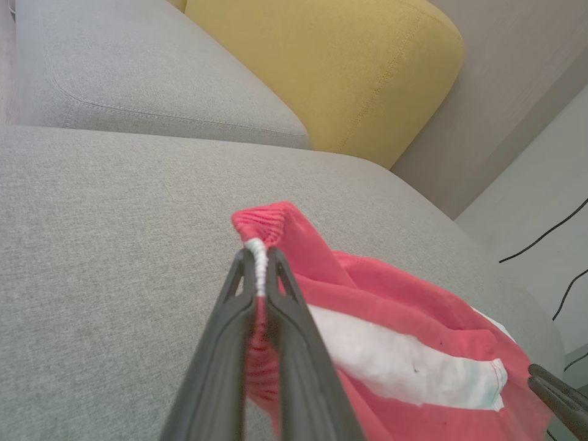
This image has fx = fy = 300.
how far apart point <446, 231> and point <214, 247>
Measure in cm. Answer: 44.2 cm
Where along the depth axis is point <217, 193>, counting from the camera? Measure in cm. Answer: 29.1 cm
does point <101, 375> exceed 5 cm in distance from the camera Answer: Yes
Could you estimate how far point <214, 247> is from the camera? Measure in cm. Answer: 23.2 cm
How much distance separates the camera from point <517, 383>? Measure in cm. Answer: 28.4 cm
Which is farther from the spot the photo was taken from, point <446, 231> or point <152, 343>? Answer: Point <446, 231>
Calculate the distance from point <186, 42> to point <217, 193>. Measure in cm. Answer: 64.5 cm
